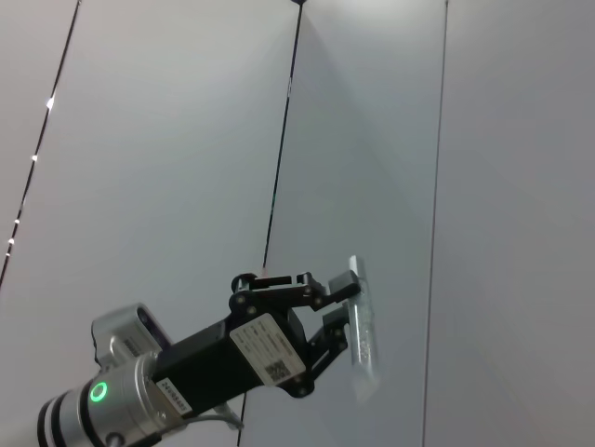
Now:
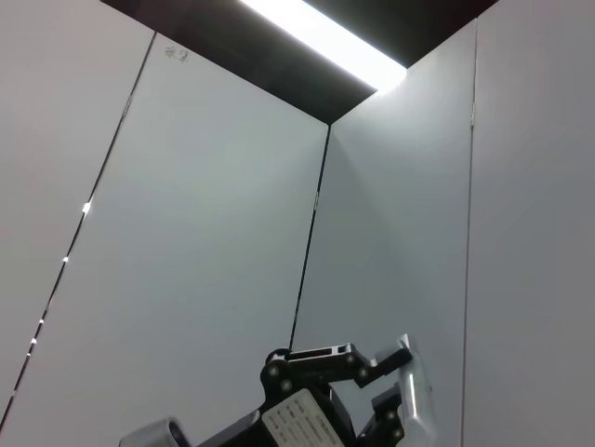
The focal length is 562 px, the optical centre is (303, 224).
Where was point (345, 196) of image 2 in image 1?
[318, 83]
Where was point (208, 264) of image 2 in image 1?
[182, 158]
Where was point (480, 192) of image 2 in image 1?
[453, 73]
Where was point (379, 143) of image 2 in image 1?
[352, 25]
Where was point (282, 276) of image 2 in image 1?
[257, 167]
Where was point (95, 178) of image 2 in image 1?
[55, 70]
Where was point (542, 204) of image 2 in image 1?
[513, 84]
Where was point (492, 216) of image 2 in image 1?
[464, 98]
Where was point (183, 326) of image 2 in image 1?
[161, 220]
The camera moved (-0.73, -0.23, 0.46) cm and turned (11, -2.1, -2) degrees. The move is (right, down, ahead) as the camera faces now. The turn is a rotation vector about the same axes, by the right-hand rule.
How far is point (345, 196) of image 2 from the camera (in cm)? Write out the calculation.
In image 1: (318, 83)
Lens distortion: small
Corrected for the turn = (318, 83) rotated by (-11, 2.1, 2) degrees = (341, 195)
Parallax in x = 341 − 345 = -4 px, too small to triangulate
Depth by eye ≈ 106.2 cm
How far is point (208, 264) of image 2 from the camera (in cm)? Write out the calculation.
In image 1: (182, 158)
Lens distortion: small
Corrected for the turn = (182, 158) rotated by (-11, 2.1, 2) degrees = (204, 263)
Parallax in x = 204 − 208 = -4 px, too small to triangulate
Depth by eye ≈ 97.6 cm
